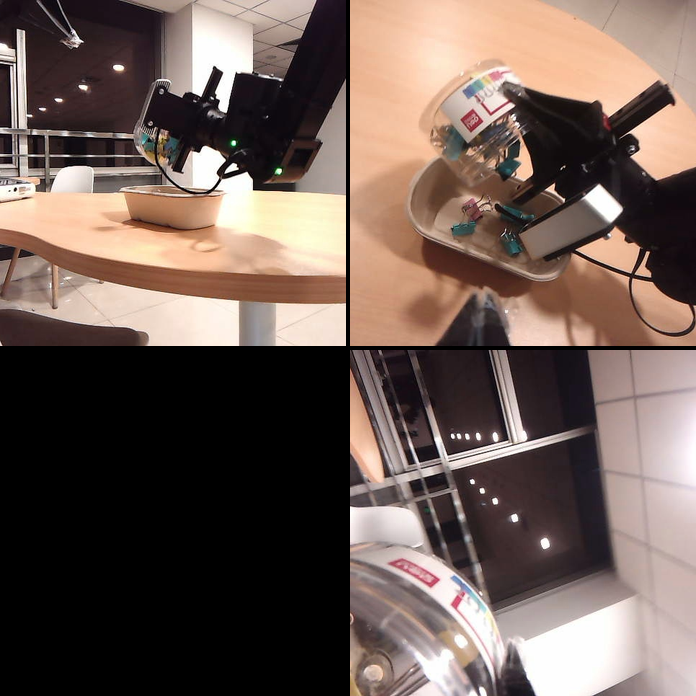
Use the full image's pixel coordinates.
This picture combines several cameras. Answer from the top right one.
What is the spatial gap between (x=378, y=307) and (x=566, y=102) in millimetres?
263

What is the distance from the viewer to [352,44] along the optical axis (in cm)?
50.5

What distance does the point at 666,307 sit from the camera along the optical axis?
0.417m

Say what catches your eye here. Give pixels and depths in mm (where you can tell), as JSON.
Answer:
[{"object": "jar", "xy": [468, 114], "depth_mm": 252}, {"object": "teal clip", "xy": [508, 166]}, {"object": "beige tray", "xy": [417, 217], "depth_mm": 344}]

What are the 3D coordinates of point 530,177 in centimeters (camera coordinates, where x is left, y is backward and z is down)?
(-0.7, -30.2, 0.4)

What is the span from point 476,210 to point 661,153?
0.364 m

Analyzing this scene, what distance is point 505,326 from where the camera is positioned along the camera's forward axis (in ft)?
1.118

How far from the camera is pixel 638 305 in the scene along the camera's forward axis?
40.5cm

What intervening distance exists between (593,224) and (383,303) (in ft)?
0.780

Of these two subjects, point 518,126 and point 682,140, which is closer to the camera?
point 518,126

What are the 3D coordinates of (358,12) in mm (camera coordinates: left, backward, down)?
(282, -552, -274)

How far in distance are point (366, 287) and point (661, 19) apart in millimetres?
3099

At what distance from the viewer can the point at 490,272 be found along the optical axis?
0.369 m

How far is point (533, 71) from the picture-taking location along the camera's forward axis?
0.609 meters

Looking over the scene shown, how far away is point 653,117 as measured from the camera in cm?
64.3

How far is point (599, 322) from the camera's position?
0.378 m

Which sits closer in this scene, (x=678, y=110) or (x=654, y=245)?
(x=654, y=245)

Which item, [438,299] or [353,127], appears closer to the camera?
[438,299]
